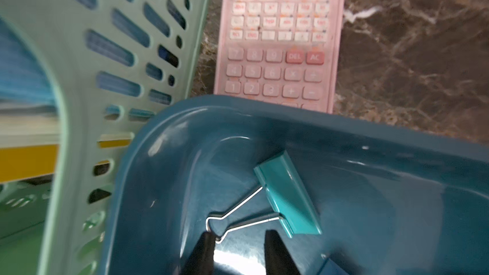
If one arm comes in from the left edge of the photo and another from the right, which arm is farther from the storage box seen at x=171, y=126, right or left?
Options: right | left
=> right
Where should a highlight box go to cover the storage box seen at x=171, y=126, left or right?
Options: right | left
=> left
